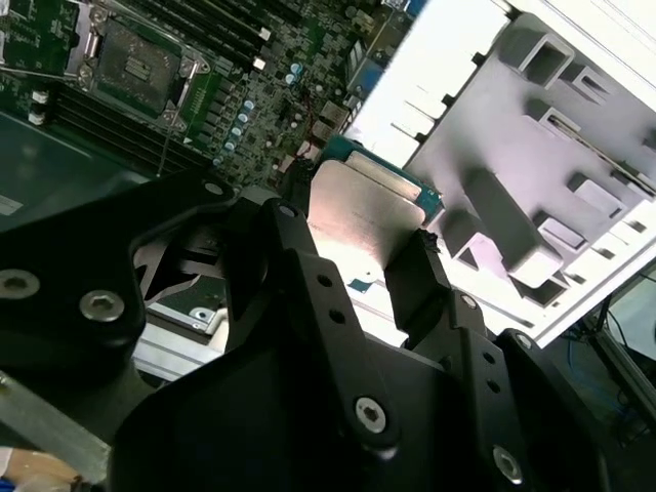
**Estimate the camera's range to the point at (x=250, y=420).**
2.4 inches

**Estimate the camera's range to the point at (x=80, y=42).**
12.2 inches

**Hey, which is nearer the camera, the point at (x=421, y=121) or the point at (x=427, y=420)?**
the point at (x=427, y=420)

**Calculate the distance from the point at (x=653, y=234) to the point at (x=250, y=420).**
20.0 inches

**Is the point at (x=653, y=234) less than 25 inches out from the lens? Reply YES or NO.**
YES

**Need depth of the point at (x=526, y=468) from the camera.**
2.6 inches

